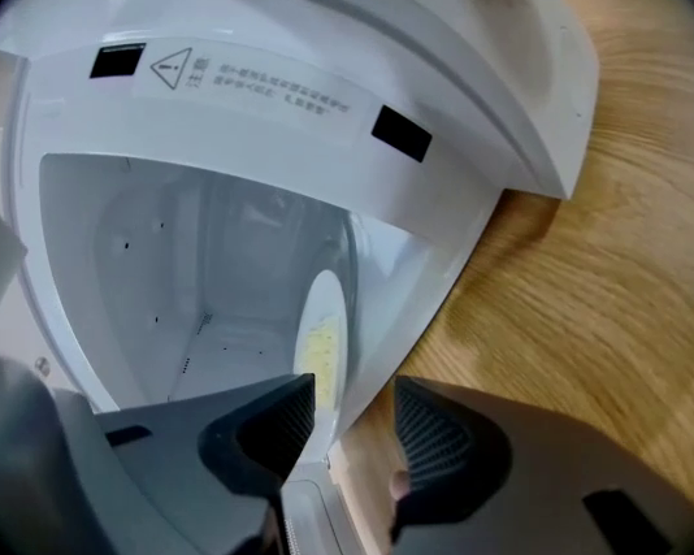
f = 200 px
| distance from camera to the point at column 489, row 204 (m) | 0.079 |
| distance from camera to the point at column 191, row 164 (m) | 0.046 |
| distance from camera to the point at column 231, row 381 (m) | 0.253 |
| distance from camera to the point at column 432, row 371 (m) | 0.106 |
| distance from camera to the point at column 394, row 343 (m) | 0.110 |
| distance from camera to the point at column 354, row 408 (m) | 0.142 |
